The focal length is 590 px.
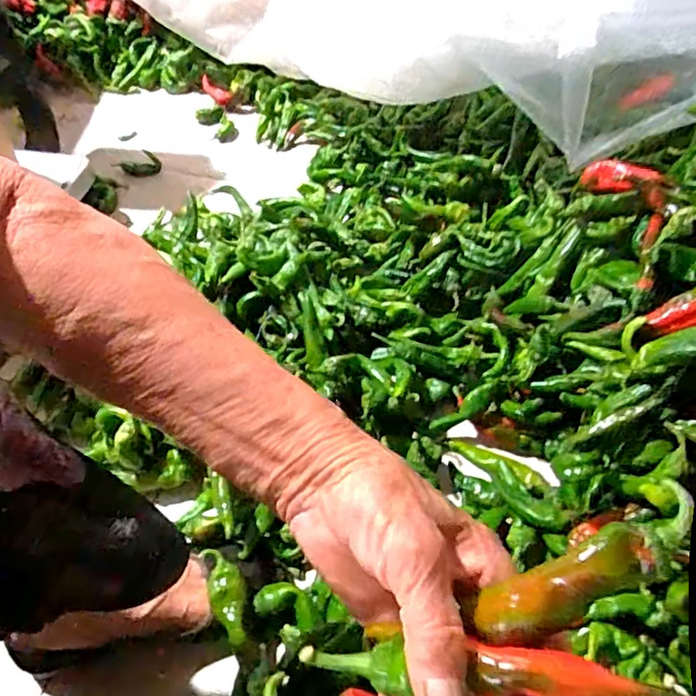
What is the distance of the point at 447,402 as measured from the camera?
0.66 m

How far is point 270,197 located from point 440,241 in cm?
32.5

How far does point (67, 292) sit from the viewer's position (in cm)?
27.2

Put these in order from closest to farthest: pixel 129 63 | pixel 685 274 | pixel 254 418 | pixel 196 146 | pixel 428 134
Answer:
pixel 254 418, pixel 685 274, pixel 428 134, pixel 196 146, pixel 129 63

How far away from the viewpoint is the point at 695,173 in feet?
1.98

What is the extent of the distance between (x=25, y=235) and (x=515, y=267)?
1.741 ft

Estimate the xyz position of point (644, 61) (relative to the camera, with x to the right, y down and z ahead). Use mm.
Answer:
(330, -319, 652)

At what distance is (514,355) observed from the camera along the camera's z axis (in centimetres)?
63.5

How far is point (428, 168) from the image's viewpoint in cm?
80.3

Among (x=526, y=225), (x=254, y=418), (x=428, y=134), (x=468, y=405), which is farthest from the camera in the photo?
(x=428, y=134)

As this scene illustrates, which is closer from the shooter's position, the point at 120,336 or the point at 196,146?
the point at 120,336

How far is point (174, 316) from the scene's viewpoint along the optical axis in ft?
0.91

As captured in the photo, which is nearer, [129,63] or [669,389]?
[669,389]

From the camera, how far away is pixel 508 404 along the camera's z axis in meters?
0.62

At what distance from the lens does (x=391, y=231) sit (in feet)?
2.60

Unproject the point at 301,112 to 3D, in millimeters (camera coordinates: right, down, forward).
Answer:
(-79, -407, 1009)

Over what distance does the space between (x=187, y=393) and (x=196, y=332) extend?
29mm

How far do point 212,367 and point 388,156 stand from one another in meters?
0.68

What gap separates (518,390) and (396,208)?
0.32 metres

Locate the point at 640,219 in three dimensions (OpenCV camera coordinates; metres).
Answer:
(0.286, -0.125, 0.572)

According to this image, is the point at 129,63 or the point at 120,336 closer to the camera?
the point at 120,336

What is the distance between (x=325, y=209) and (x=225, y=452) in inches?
24.87

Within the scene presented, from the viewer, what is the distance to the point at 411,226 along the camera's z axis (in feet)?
2.51
